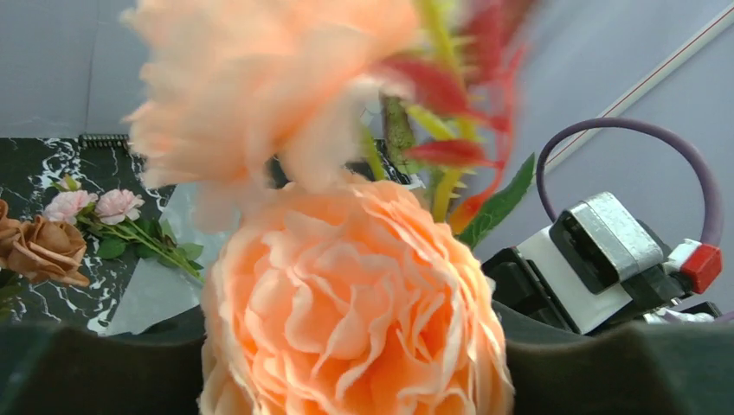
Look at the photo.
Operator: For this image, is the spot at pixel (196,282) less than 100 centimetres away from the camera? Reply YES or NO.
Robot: YES.
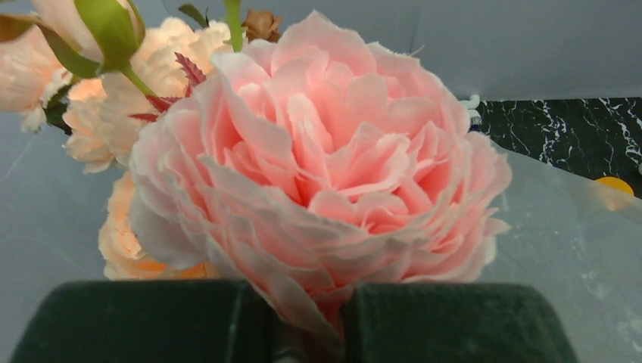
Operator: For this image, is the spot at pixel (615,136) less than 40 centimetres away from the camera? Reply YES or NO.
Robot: NO.
